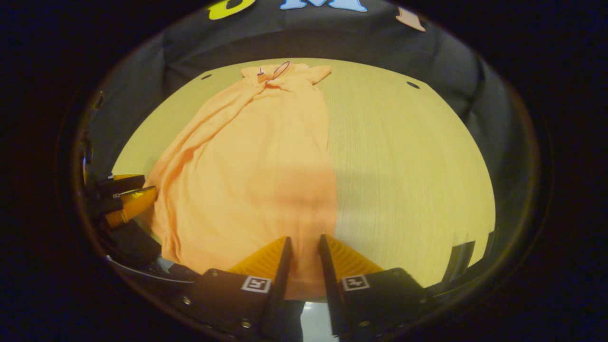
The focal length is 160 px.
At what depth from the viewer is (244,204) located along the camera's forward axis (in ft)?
0.486

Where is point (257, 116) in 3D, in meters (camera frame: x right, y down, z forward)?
(-0.076, -0.107, 0.219)

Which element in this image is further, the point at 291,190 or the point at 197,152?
the point at 197,152

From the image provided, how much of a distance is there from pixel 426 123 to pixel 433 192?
18.5cm

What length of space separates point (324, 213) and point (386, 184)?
8.4 cm

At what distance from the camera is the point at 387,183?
0.532 ft

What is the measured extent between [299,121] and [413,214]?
0.206 meters

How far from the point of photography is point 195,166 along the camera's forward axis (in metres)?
0.170

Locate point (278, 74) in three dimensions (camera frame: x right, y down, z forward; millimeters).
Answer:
(-65, -285, 299)

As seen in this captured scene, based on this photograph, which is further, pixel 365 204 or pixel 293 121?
pixel 293 121

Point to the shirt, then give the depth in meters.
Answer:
(256, 161), 0.173 meters

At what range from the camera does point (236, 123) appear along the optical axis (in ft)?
0.693

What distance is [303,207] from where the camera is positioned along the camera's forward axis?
0.148m

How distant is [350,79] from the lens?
0.320 metres

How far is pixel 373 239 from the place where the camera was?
0.130 metres

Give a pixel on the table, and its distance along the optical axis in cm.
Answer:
(408, 166), 17.4 cm

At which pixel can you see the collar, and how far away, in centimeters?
(278, 71), 30.3 centimeters

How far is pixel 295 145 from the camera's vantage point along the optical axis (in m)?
0.185

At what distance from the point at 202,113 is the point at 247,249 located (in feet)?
0.873

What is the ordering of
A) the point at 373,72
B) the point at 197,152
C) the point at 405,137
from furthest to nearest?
the point at 373,72
the point at 405,137
the point at 197,152
